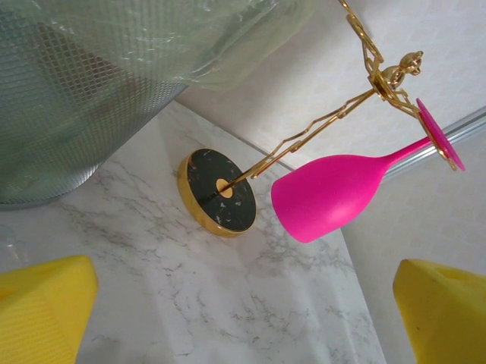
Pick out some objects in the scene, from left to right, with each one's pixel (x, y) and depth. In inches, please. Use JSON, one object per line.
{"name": "metal mesh basket", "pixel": [65, 108], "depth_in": 6.7}
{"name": "clear plastic bag", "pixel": [214, 45], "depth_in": 6.1}
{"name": "pink wine glass", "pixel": [322, 196], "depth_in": 11.5}

